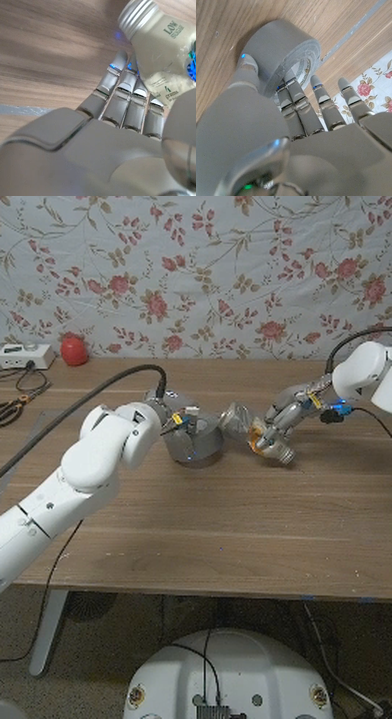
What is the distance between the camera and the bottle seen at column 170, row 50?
approx. 88 mm

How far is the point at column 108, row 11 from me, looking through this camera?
approx. 148 mm

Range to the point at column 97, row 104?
approx. 102 mm

